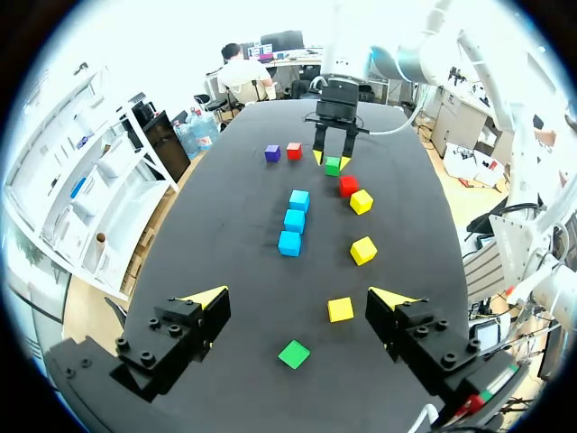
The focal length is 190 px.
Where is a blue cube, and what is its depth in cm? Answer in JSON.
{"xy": [289, 243], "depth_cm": 30.4}
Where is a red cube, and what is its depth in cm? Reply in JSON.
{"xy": [349, 187], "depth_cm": 35.7}
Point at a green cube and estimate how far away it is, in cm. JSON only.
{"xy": [295, 352], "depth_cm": 21.0}
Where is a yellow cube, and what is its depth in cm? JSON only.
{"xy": [363, 250], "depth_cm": 28.0}
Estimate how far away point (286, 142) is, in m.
0.510
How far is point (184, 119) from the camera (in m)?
1.834
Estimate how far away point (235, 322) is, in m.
0.262
